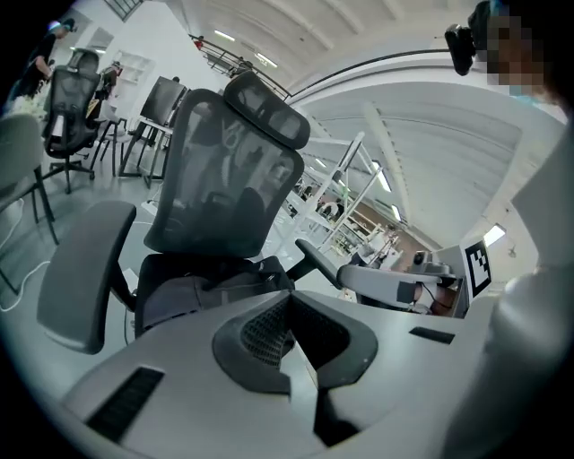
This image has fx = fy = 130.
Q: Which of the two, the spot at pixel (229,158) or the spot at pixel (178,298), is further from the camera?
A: the spot at pixel (229,158)
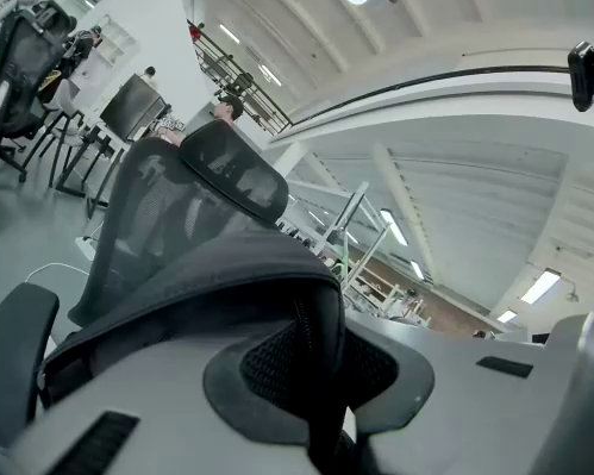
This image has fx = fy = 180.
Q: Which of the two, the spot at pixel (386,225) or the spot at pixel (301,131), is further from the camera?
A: the spot at pixel (301,131)
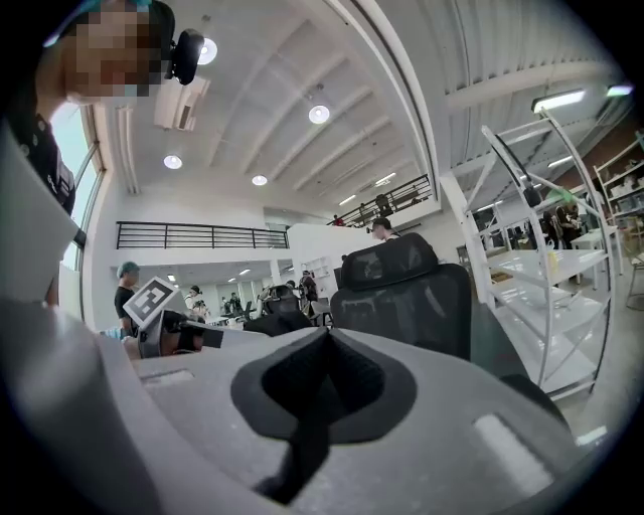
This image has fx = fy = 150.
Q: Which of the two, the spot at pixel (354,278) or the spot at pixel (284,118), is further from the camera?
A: the spot at pixel (284,118)
